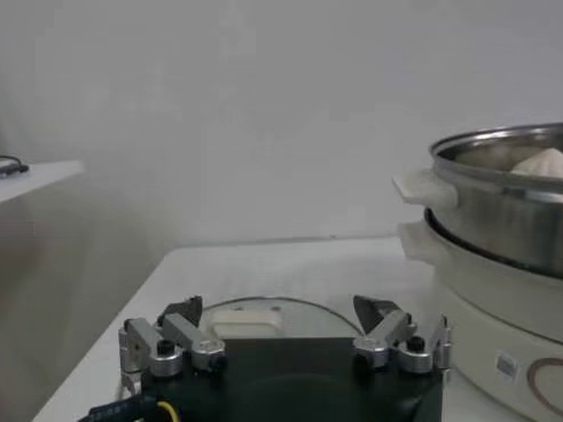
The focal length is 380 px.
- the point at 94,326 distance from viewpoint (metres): 0.866
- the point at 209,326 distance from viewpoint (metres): 0.401
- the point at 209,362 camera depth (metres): 0.162
